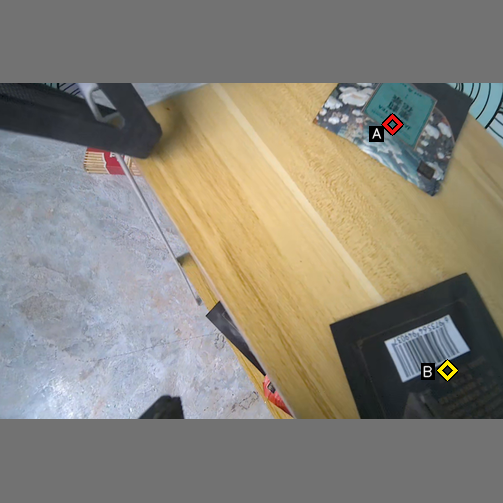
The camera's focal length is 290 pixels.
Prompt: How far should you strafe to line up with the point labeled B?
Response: Right by 6.7 cm.

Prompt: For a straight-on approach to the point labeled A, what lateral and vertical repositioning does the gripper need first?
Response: Right by 5.9 cm, up by 7.3 cm.

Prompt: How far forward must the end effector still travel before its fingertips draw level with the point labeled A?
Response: 11.8 cm.

